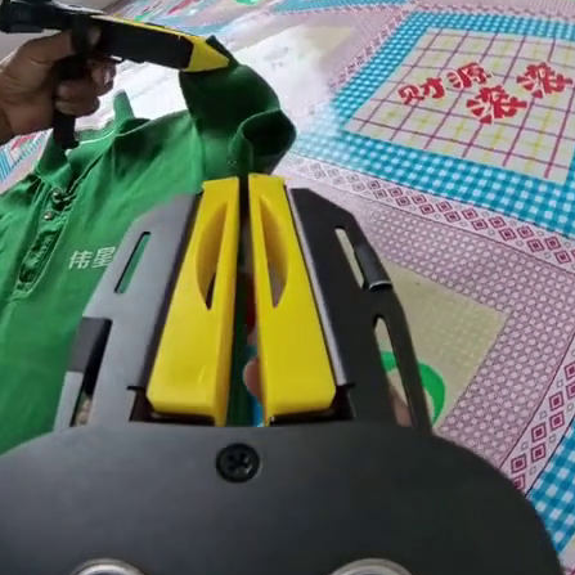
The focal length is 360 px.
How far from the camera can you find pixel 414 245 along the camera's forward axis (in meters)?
0.227

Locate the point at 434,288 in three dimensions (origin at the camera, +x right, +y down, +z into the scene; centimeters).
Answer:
(8.8, 0.4, 21.1)

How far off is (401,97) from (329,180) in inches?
4.31

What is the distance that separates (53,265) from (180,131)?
20.7 centimetres

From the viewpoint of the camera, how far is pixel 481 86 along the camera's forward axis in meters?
0.256

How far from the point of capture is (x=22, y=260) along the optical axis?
1.255ft

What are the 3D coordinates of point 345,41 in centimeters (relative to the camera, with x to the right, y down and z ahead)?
(7.6, -28.2, 35.6)

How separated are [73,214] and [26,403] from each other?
0.212 m

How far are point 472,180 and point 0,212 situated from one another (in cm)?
63.3

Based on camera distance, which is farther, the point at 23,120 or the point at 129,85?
the point at 129,85

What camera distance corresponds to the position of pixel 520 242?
0.199 meters

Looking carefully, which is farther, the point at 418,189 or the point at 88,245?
the point at 88,245

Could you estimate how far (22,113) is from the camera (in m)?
0.220

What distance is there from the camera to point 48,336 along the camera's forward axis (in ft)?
0.975

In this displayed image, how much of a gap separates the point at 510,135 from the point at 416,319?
158 mm

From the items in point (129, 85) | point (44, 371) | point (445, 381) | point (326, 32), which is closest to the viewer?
point (445, 381)

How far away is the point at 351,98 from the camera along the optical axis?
30.7 cm

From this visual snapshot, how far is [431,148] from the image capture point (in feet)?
0.827

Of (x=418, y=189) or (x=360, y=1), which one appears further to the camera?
(x=360, y=1)

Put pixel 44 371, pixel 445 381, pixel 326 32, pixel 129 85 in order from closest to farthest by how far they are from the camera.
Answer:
pixel 445 381 < pixel 44 371 < pixel 326 32 < pixel 129 85

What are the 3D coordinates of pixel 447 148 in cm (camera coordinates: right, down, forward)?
(12.4, -9.8, 24.6)

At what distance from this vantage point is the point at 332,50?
358 millimetres
